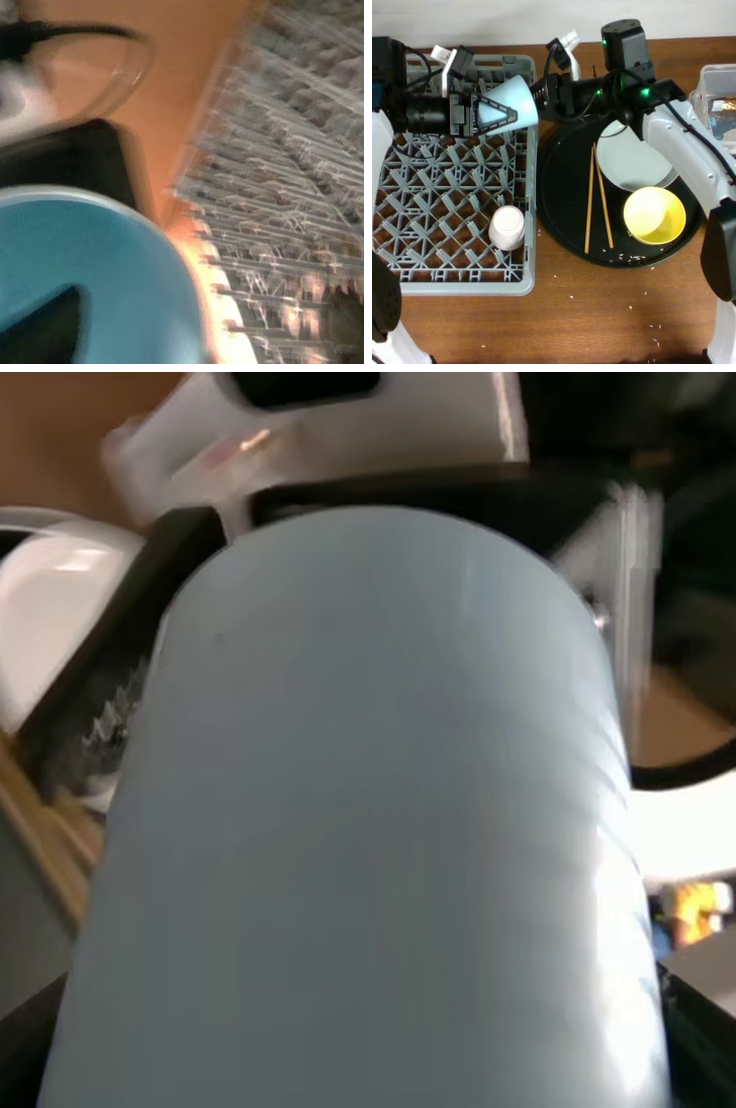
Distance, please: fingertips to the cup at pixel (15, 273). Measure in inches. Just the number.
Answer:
4.1
